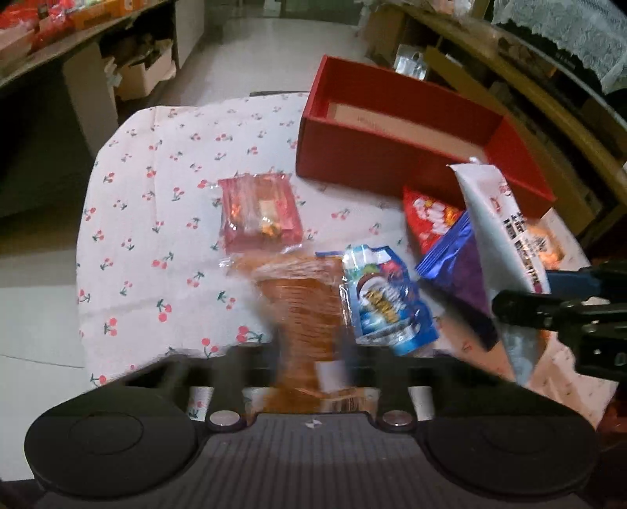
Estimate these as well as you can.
As the crow flies, the pink wrapped snack @ <259, 211> to the cherry-print tablecloth @ <156, 219> is 3.8 inches.
The segment joining the point at <135, 148> and the point at <429, 28> has a length of 49.2 inches.
As the crow flies, the point at <247, 70> to the point at <337, 63> is 38.1 inches.
In this photo, of the point at <247, 70> and the pink wrapped snack @ <259, 211>, the more distant one is the point at <247, 70>.
The point at <337, 63> sits 12.8 inches from the camera.
The estimated depth of the cherry-print tablecloth @ <156, 219> from the camera is 9.0 inches.
The point at <362, 65> and the point at <489, 326> are 13.7 inches apart.
Subtracting the depth of the point at <135, 148> from that of the point at <429, 28> gives 23.4 inches.
